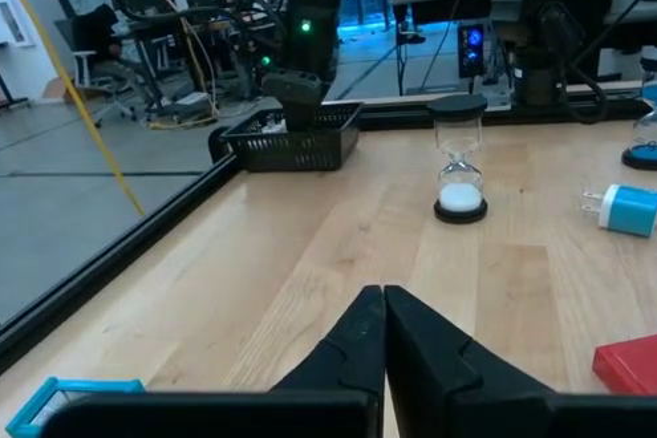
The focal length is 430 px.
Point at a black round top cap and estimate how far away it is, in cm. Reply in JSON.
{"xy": [463, 106], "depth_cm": 33.1}
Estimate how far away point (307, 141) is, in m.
0.492
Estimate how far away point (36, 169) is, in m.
3.584
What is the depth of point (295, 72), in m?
0.444
